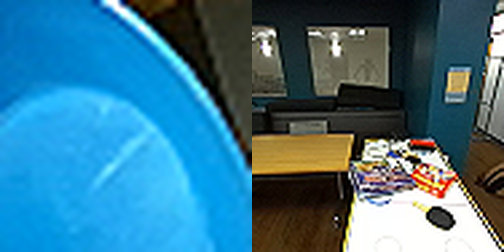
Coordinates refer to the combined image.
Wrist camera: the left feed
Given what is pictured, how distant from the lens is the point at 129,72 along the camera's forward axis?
0.179m

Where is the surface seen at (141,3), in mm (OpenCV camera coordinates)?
(26, -196, 894)

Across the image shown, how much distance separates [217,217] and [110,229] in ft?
0.134

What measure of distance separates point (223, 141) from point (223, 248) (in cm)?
3.8

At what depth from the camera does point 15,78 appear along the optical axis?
203 mm

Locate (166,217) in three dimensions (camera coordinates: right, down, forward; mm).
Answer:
(14, 29, 189)

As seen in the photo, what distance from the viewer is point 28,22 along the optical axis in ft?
0.595

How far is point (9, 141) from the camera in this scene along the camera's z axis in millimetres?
216

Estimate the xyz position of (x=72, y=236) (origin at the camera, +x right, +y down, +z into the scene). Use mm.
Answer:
(-18, 37, 205)

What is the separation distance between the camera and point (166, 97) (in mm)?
170

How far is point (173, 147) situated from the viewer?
186 mm

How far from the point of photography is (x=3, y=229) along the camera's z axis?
0.713ft

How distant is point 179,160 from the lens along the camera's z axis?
0.606ft

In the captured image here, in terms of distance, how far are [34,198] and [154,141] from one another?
0.169 ft

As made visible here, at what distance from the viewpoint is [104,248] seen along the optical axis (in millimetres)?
199

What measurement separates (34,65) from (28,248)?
0.216ft
